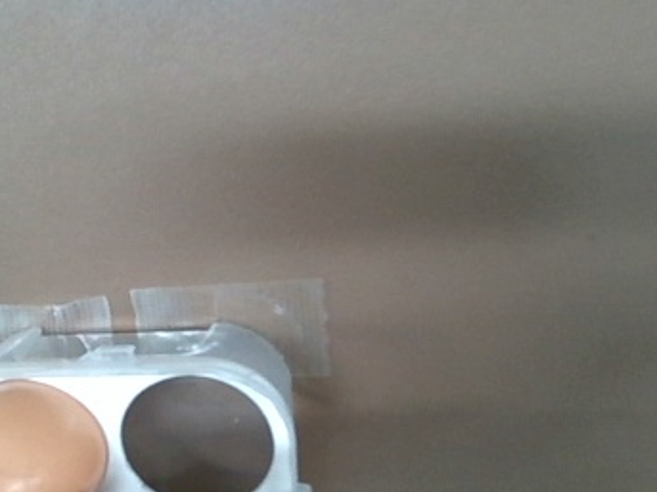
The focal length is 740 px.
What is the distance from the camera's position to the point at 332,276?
21.3 centimetres

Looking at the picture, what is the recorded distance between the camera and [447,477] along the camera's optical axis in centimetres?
23.0

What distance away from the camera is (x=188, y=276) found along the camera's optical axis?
0.693 feet

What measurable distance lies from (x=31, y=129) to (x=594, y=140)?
0.493 ft

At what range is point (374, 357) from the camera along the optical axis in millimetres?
219

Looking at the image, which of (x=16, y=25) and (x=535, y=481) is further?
(x=535, y=481)

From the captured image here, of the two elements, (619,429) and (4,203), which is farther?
(619,429)

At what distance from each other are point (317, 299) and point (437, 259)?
0.04 meters

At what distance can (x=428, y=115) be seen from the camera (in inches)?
8.00

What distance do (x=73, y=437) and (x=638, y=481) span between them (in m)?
0.17

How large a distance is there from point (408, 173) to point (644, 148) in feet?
0.20

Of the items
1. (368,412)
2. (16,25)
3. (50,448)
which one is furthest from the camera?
(368,412)

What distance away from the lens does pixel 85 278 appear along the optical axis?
21.0 centimetres

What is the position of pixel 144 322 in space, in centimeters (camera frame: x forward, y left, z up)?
(21.4, 5.4, -2.3)

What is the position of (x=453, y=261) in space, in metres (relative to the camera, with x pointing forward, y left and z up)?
(0.213, -0.034, -0.005)

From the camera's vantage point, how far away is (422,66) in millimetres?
200

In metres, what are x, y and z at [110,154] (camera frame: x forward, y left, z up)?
(0.202, 0.060, 0.025)

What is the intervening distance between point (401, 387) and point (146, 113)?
107mm

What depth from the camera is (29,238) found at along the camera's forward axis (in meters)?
0.21

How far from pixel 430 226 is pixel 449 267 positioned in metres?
0.01

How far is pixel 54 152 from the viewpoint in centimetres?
20.2

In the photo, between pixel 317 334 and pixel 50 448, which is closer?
pixel 50 448

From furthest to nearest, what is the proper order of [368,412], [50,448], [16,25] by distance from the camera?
[368,412] → [16,25] → [50,448]
